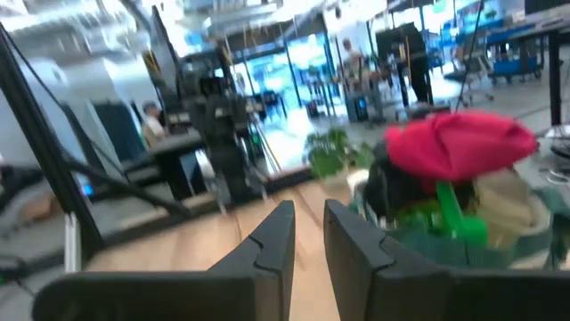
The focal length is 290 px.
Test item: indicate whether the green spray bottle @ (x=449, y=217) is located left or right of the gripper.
right
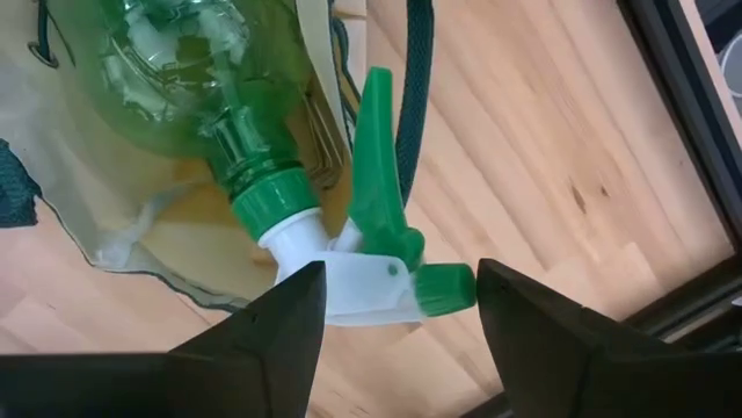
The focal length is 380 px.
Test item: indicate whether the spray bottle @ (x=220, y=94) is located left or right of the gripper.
left
